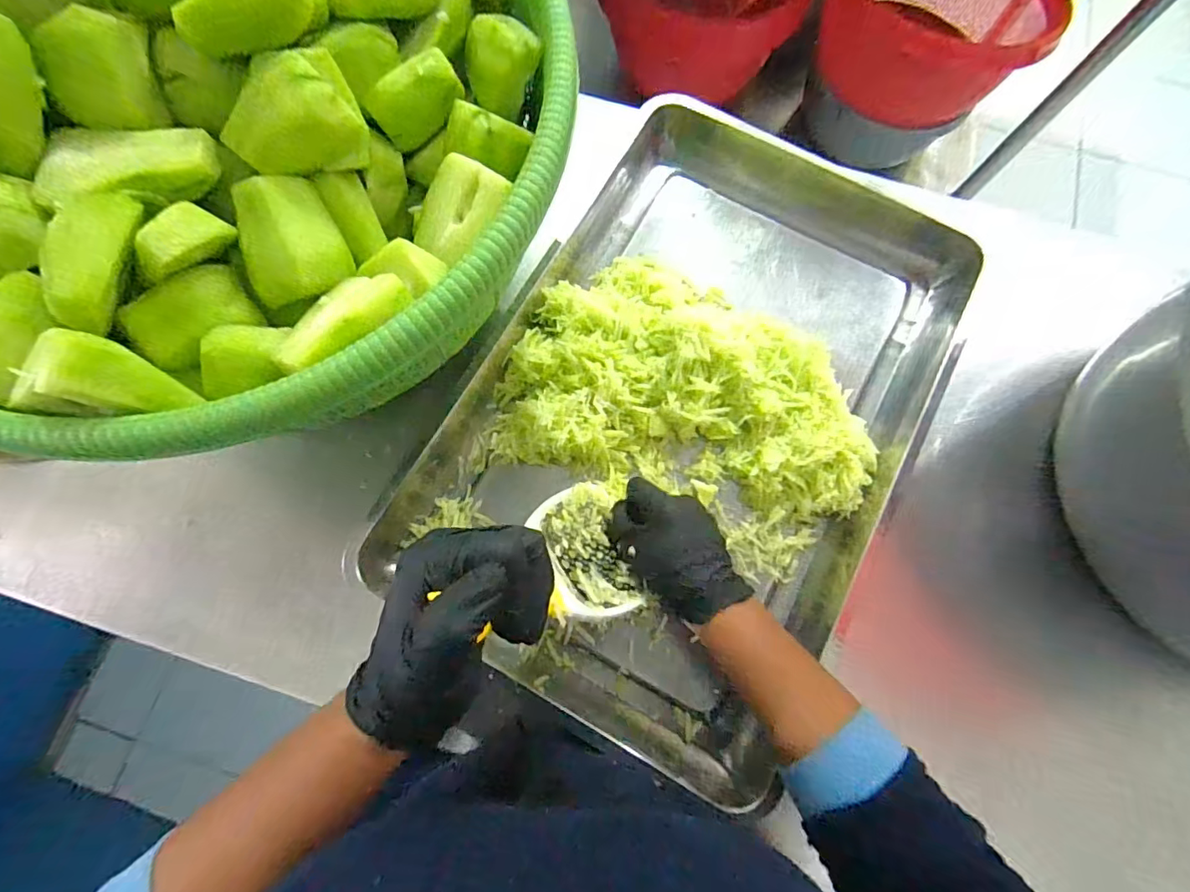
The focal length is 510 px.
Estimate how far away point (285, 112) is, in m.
0.283
